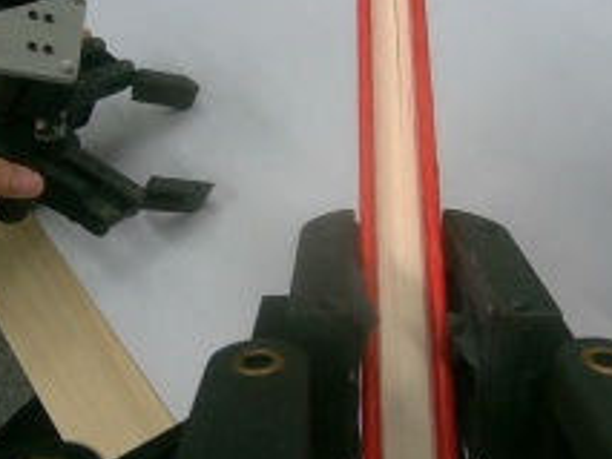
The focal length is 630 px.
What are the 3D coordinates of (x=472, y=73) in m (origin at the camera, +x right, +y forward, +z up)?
(0.103, 0.380, 0.097)

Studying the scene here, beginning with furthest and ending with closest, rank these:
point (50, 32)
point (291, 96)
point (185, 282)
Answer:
point (291, 96) → point (185, 282) → point (50, 32)

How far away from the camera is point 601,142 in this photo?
340 mm

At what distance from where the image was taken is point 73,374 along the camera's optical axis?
0.393 meters

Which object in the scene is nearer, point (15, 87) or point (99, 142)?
point (15, 87)

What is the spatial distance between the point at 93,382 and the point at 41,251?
106 mm

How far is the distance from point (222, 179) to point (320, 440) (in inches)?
13.10

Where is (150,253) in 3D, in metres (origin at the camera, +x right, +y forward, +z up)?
(-0.096, 0.394, -0.015)

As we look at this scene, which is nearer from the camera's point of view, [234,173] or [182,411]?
[182,411]

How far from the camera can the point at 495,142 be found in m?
0.358

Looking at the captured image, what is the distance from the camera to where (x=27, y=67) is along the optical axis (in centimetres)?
28.8

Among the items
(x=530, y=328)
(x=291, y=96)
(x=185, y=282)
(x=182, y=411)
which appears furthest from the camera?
(x=291, y=96)

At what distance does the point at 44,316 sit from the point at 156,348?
98 millimetres

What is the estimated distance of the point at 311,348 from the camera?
0.076m

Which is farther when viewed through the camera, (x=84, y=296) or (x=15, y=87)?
(x=84, y=296)

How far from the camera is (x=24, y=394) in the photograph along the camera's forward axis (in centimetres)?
110.1

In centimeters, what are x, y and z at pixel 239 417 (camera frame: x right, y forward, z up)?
(-0.6, 6.2, -1.8)

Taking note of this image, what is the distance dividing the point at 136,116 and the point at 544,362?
0.408m

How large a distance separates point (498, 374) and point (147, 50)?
0.442m

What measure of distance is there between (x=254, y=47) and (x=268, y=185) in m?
0.111

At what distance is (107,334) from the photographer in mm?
396

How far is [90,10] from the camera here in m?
0.502

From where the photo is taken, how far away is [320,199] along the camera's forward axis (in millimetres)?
375
